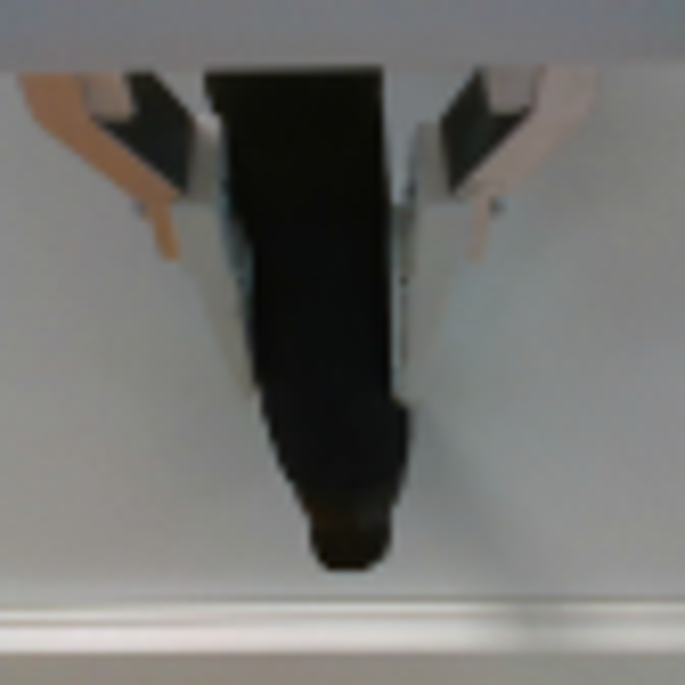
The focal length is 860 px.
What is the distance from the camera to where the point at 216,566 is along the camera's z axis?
0.430 m

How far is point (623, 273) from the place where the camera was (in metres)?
0.328

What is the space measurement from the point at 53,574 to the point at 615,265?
30.6 cm

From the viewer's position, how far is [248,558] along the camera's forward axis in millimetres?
425

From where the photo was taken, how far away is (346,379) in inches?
7.62

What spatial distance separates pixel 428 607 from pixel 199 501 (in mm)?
133

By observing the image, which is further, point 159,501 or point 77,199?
point 159,501

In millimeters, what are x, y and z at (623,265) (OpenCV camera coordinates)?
(103, -30, 326)

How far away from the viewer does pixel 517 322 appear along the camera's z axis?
13.48 inches

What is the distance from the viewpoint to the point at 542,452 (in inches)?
15.07

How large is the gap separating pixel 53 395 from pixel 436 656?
23.5cm

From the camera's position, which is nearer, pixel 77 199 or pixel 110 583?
pixel 77 199

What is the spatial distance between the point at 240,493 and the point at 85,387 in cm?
8.6

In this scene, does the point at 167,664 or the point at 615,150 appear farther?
the point at 167,664

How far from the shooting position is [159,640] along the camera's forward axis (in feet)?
1.467

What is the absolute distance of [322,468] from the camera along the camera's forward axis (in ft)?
0.667

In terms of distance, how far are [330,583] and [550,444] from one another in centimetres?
13.6

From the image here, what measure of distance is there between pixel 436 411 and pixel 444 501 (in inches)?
2.14

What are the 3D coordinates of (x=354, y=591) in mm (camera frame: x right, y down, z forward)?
(2, 127, 439)

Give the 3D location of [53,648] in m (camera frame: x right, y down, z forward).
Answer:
(-0.152, 0.156, 0.443)

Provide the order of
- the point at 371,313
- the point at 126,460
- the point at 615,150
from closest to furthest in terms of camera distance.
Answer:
the point at 371,313, the point at 615,150, the point at 126,460

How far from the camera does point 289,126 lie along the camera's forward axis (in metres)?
0.162

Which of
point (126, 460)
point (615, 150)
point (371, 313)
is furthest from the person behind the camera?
point (126, 460)
